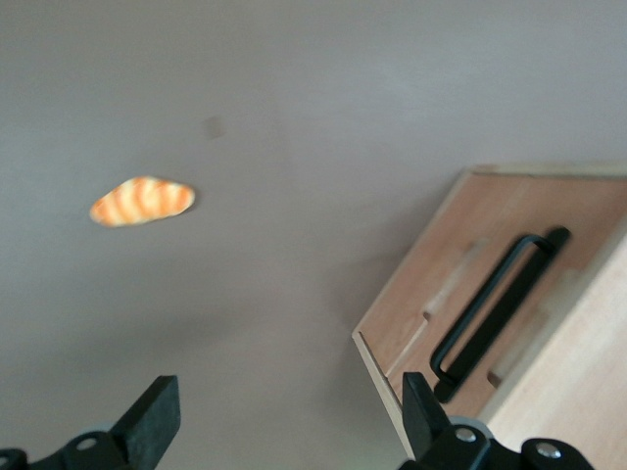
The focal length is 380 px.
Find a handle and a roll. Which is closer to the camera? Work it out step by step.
Handle: at (495, 308), depth ≈ 37.0 cm
Roll: at (143, 200), depth ≈ 53.3 cm
Compare the depths: 37.0 < 53.3
Answer: handle
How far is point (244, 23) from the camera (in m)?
0.523
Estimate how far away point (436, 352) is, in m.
0.378
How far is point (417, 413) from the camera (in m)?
0.123
